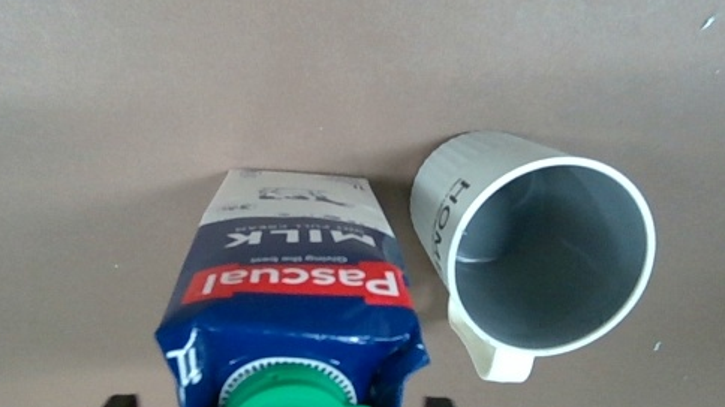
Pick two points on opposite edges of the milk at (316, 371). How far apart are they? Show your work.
True span ~ 5.6 cm
Edges: (171, 371), (418, 371)
Span in the image = 418 - 171 = 247 px
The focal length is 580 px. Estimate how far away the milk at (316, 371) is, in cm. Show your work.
Depth = focal length * true span / span in the image = 580 * 5.6 / 247 = 13.1 cm
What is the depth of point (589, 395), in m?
0.35
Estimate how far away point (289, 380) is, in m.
0.13
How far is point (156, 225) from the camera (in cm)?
31.2
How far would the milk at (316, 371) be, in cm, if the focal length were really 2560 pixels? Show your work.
Depth = focal length * true span / span in the image = 2560 * 5.6 / 247 = 58.0 cm
